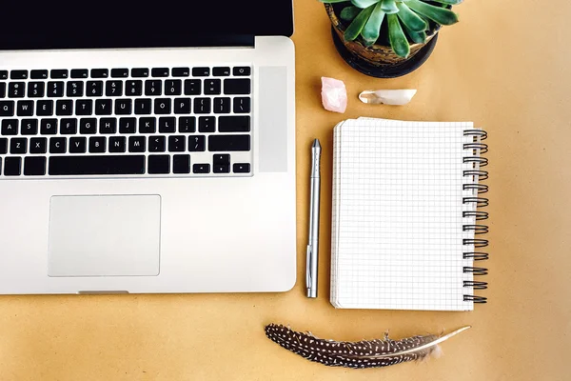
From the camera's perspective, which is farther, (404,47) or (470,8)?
(470,8)

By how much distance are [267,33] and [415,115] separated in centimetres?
23

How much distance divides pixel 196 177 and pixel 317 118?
0.61ft

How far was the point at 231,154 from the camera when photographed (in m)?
0.64

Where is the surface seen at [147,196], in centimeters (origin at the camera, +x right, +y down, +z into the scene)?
(-18, 1, 65)

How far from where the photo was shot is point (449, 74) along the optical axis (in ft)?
2.29

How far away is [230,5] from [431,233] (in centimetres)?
39

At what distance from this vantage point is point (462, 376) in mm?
664

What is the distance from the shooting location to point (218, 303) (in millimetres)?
671

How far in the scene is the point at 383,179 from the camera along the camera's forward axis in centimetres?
66

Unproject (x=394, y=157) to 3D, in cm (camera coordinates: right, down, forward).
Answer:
(14, -4, 66)

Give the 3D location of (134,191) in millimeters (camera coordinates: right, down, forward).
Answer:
(-196, 2, 650)

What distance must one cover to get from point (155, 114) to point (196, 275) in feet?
0.70

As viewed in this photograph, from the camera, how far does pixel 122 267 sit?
65 centimetres

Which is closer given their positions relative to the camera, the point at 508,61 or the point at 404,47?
the point at 404,47

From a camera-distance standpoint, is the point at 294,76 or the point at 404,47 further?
the point at 294,76

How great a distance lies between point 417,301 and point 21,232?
20.4 inches

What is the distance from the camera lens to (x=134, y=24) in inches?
25.7

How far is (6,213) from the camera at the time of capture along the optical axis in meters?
0.65

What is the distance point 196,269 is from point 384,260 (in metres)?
0.24

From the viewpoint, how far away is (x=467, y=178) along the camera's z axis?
662 millimetres
